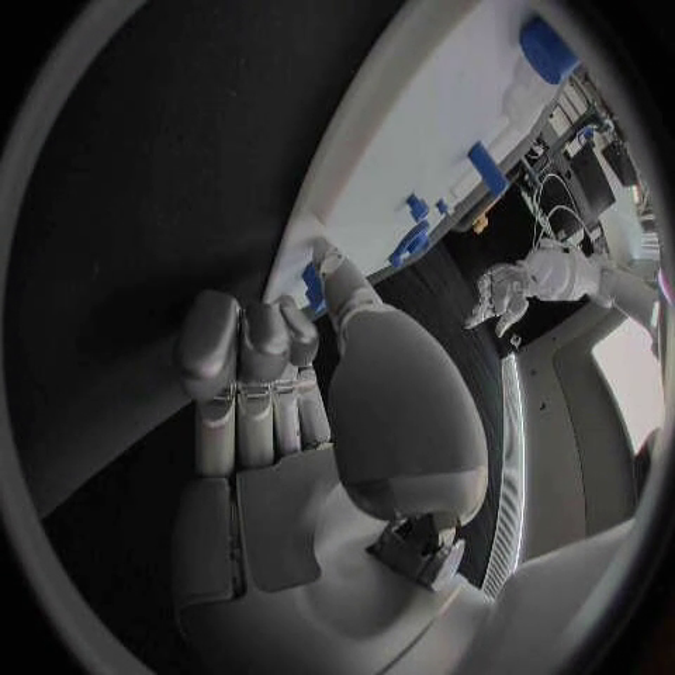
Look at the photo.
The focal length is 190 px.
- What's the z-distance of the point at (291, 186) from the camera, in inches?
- About 3.1 in.
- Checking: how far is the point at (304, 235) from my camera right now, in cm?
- Close to 10.4 cm.
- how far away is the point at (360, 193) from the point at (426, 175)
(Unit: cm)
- Roughly 6.9 cm.
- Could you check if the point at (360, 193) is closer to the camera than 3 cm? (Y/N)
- N
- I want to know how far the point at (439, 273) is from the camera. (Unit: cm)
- Close to 159.5 cm.
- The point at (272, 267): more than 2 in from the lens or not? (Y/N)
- Y
